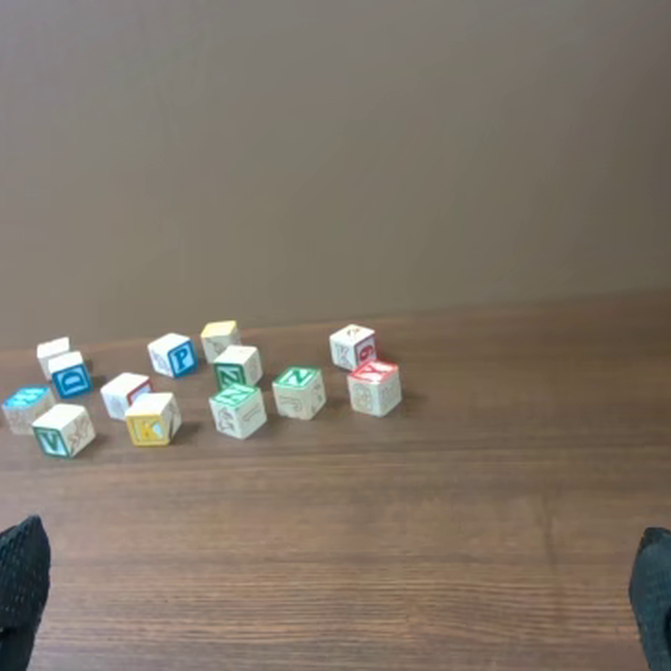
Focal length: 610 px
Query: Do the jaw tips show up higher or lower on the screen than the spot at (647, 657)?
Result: higher
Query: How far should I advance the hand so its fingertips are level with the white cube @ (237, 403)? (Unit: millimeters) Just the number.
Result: 323
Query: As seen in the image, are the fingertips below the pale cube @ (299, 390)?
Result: yes
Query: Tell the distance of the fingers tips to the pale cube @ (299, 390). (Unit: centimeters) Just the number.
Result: 37.4
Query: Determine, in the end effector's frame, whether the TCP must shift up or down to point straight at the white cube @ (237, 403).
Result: down
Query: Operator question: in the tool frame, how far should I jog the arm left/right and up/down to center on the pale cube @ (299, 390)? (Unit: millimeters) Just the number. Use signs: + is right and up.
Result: -34, -162
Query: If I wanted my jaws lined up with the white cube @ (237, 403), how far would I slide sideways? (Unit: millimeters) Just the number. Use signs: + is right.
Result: -80
